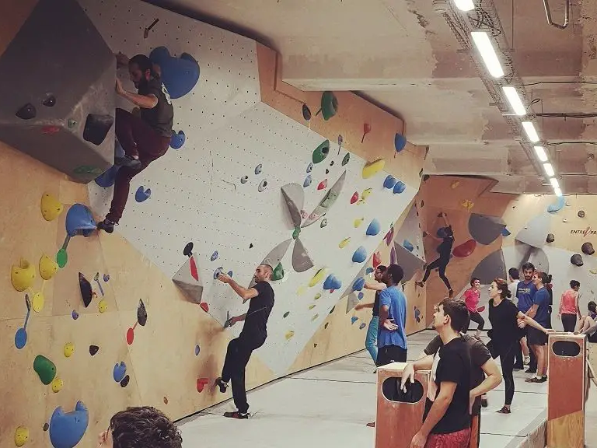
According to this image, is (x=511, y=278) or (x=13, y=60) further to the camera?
(x=511, y=278)

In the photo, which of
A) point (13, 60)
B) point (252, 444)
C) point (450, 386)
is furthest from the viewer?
point (252, 444)

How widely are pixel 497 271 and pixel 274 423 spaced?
12.3m

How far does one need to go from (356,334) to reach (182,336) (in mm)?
6524

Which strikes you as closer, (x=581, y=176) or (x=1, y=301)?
(x=1, y=301)

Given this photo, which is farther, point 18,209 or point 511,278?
point 511,278

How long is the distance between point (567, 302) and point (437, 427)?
8.90 meters

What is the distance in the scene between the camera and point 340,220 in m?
10.4

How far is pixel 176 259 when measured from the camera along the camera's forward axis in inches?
281

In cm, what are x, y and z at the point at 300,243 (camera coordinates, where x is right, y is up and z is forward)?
(2, -22, 939)

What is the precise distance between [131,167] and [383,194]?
20.2 ft

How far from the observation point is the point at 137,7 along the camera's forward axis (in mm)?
5807

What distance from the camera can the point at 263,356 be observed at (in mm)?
9683

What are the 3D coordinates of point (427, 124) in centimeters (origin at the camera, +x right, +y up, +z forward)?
(185, 142, 1163)

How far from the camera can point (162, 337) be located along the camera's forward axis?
706 centimetres

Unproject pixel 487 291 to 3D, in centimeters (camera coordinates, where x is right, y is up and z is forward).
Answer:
(442, -157, 1893)

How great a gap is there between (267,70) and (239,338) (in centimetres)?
250

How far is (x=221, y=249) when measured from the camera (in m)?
7.84

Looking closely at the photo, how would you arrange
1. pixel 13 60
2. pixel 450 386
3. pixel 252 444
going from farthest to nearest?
1. pixel 252 444
2. pixel 13 60
3. pixel 450 386

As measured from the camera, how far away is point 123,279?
639 cm

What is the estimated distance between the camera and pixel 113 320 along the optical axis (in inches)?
246

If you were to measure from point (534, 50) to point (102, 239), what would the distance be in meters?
4.09

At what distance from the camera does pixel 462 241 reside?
18.9 meters
